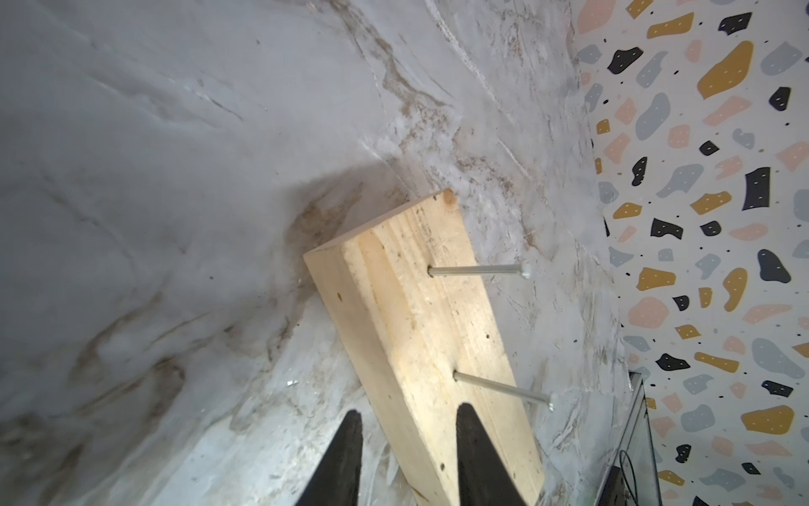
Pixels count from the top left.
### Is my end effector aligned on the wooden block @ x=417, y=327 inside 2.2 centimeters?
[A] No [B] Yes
B

